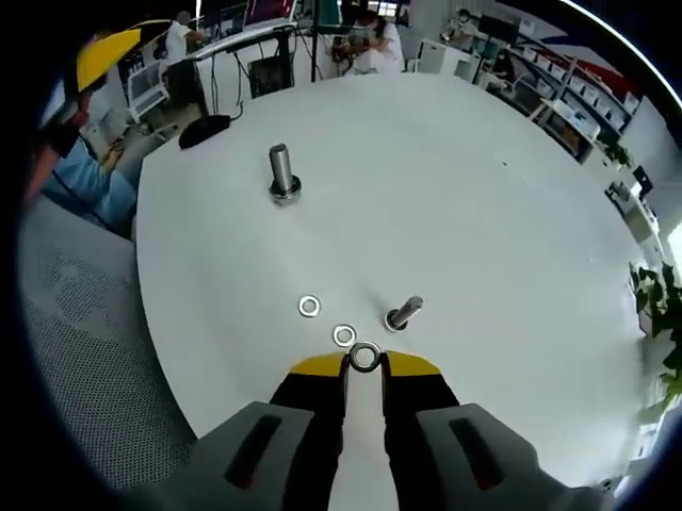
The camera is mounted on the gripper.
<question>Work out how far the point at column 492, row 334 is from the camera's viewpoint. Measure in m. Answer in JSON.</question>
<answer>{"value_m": 0.185}</answer>
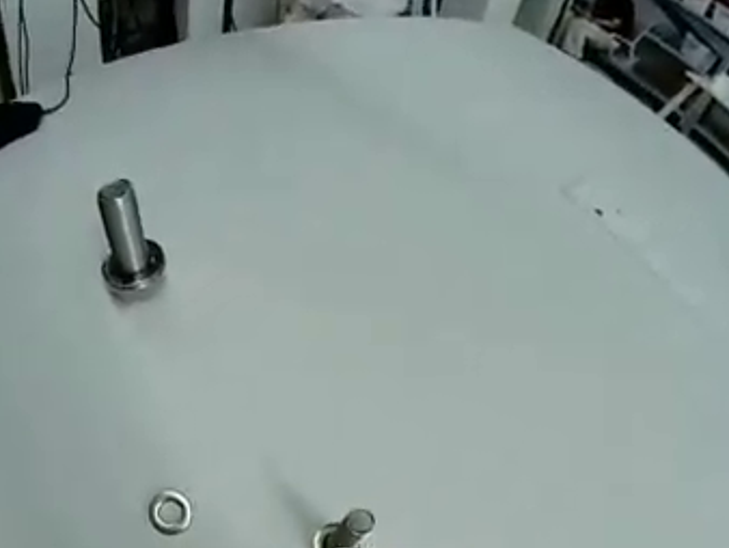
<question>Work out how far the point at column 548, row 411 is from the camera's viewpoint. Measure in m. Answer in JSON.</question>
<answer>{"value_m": 0.234}</answer>
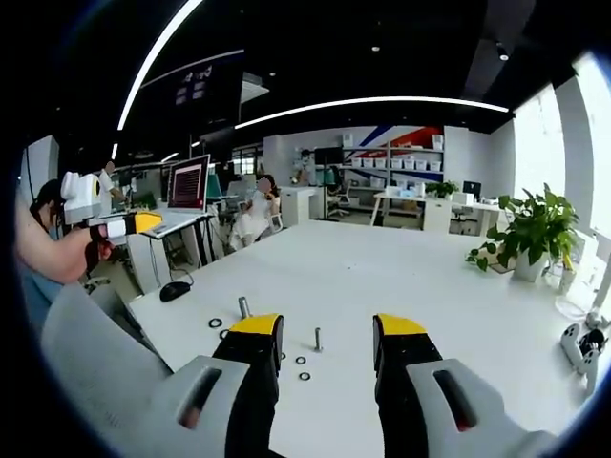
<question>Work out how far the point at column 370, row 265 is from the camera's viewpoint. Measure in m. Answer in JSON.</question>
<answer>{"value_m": 0.712}</answer>
